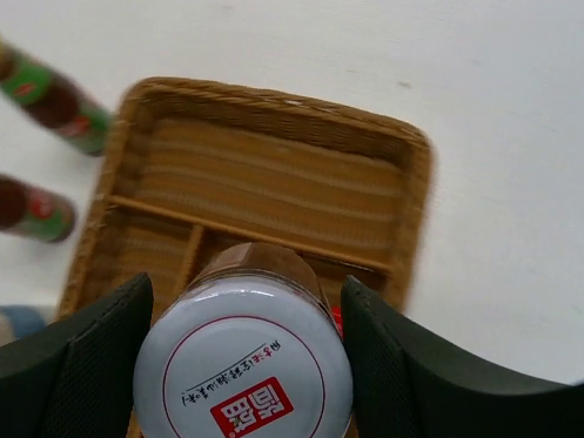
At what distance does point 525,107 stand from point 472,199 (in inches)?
4.18

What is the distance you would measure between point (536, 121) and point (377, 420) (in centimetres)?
44.4

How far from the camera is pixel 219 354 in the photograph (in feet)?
0.39

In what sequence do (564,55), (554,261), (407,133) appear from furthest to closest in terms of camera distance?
(564,55) → (554,261) → (407,133)

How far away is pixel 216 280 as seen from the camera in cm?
12.7

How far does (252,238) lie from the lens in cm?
40.2

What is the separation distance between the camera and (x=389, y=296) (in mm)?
386

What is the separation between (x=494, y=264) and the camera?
17.35 inches

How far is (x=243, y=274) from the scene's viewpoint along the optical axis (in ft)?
0.43

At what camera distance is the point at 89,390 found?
0.10 meters

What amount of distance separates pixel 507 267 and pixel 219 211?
0.918 ft

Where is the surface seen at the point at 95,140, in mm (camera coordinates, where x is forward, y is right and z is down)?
(450, -196, -79)

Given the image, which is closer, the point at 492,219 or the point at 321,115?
the point at 321,115

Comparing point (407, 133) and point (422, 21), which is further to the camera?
point (422, 21)

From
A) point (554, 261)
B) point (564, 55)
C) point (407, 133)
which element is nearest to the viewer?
point (407, 133)

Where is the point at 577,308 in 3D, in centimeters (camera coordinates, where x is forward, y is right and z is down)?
(42.9, 26.1, 8.2)

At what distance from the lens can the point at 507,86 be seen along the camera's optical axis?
469mm

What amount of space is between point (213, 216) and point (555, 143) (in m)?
0.34

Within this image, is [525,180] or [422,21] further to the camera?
[422,21]

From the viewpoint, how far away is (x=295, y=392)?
121 millimetres

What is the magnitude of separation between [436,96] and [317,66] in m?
0.12

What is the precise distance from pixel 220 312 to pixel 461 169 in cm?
39.2

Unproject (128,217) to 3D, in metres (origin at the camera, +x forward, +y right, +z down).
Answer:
(0.450, -0.163, -0.001)
